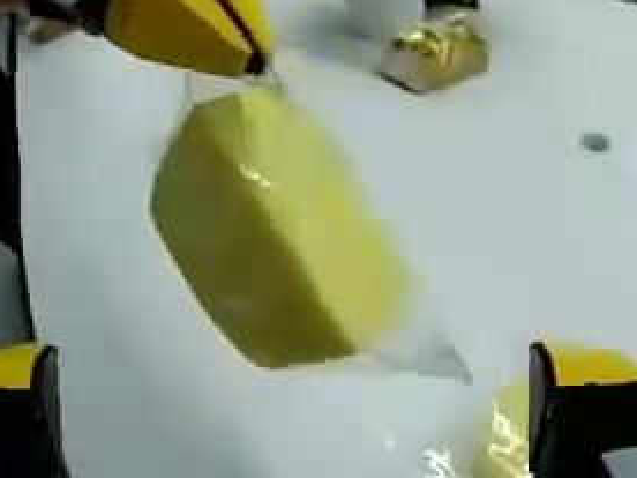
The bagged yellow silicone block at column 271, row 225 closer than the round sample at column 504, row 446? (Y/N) Y
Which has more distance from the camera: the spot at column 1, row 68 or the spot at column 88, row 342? spot at column 1, row 68
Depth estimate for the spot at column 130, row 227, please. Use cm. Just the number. 49.5
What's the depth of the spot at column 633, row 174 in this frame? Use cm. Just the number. 44.4
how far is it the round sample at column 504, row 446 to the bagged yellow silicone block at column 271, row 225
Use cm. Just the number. 20.8
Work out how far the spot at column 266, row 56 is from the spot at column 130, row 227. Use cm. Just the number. 41.9
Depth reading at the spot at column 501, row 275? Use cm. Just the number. 38.7
